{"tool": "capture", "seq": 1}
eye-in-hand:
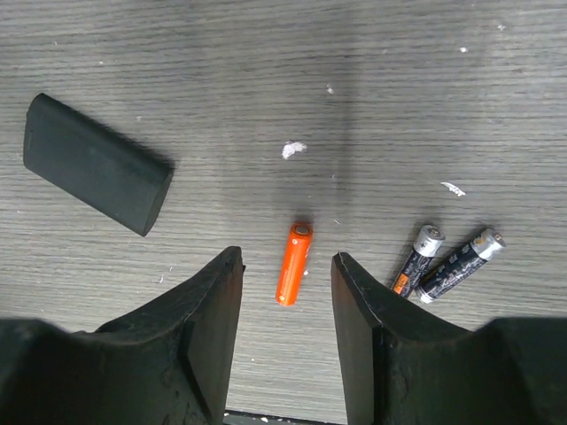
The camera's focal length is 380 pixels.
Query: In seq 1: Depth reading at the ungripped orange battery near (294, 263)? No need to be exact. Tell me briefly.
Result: 169 mm, roughly.
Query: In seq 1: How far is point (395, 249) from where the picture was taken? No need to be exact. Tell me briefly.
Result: It's 167 mm away.
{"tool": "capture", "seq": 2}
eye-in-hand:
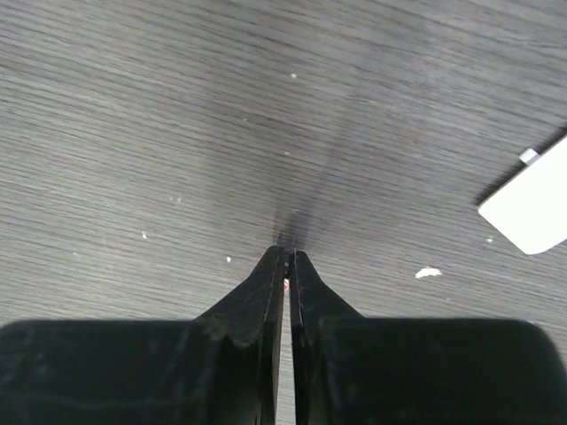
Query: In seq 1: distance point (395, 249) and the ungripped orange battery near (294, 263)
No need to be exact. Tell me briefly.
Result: Just about 44 mm.
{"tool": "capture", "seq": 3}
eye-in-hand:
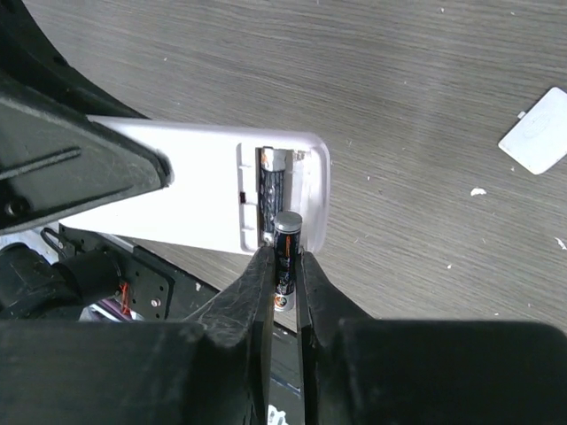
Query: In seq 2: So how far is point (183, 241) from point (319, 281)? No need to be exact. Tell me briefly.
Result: About 71 mm apart.
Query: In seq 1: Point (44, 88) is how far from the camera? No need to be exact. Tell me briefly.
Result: About 157 mm.
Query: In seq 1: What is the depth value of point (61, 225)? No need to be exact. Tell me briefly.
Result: Around 196 mm.
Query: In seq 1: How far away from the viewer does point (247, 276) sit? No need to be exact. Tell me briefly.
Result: 191 mm, roughly.
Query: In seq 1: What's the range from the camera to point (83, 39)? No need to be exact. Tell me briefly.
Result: Depth: 143 mm.
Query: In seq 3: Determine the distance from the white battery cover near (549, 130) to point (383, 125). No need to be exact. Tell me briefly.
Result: About 111 mm apart.
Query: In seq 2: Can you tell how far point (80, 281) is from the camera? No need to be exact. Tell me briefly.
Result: Approximately 169 mm.
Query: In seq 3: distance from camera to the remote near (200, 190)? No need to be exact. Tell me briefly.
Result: The remote near (200, 190) sits about 158 mm away.
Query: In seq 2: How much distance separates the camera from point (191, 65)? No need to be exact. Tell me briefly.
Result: 116 mm.
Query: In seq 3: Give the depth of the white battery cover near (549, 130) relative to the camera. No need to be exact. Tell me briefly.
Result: Roughly 244 mm.
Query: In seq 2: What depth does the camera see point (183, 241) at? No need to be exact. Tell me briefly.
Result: Around 154 mm.
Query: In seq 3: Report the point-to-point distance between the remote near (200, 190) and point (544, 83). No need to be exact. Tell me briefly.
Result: It's about 234 mm.
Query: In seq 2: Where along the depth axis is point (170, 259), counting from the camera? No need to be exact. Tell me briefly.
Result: Depth: 160 mm.
